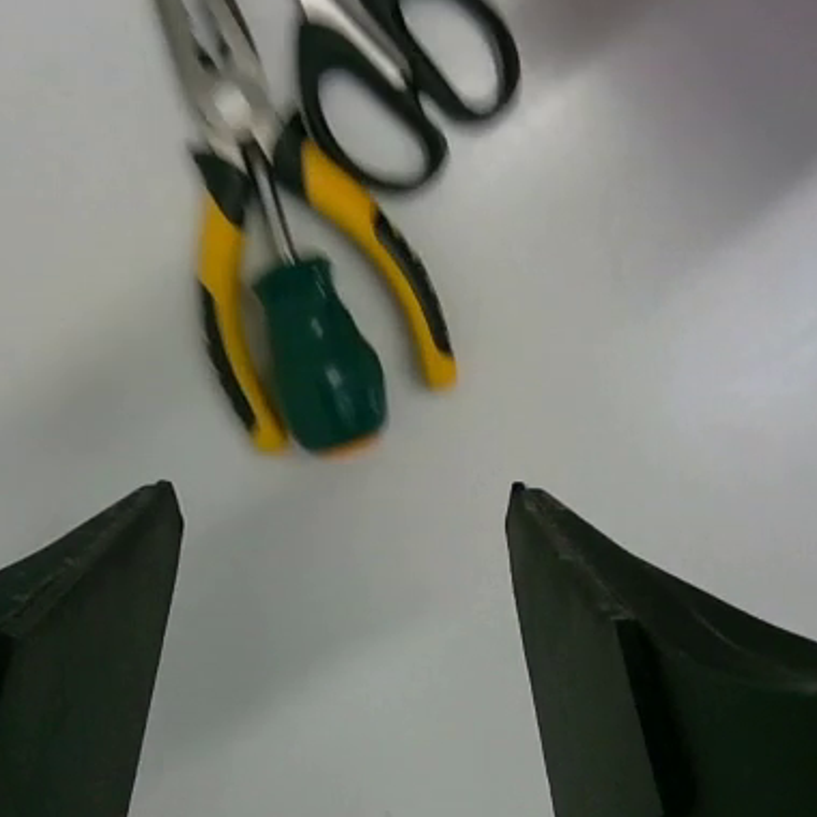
Distance from the claw tips to the scissors near column 403, row 63 is estimated at 15 centimeters.
The pliers near column 220, row 278 lies ahead of the gripper tips, along the gripper axis, by 11 centimeters.
To center on the pliers near column 220, row 278, the arm must translate left.
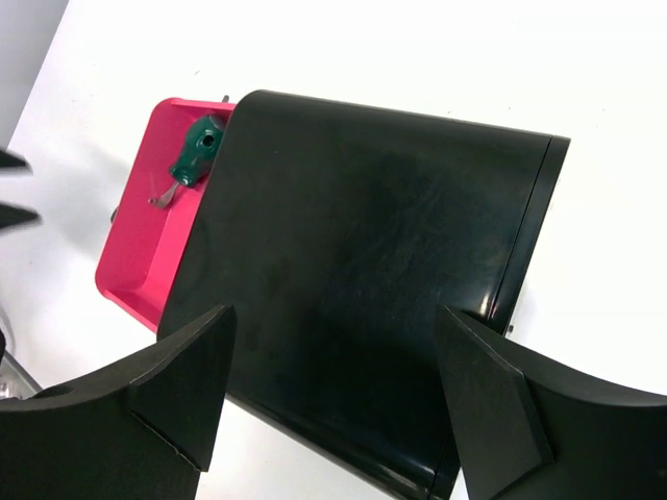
Distance from the claw tips to the dark green screwdriver near column 195, row 152 is estimated at 22 centimeters.
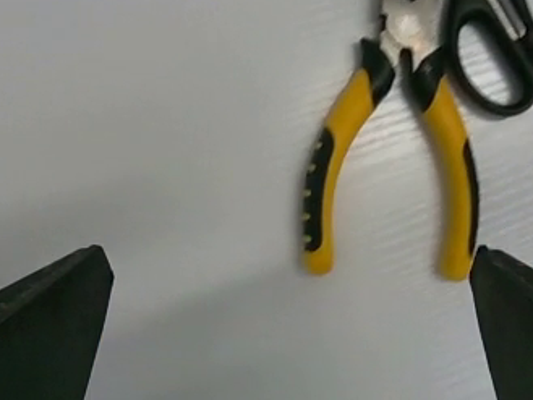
Distance from the claw tips to the pliers near column 447, row 140 is estimated at 13 centimeters.
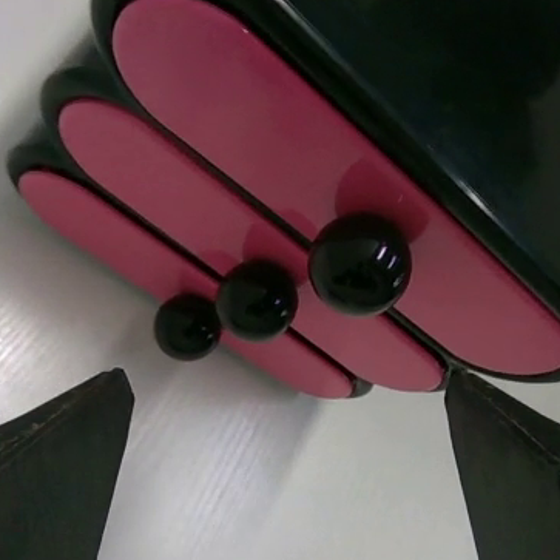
Distance from the claw tips to the top knob near column 360, row 264 is estimated at 4 centimeters.
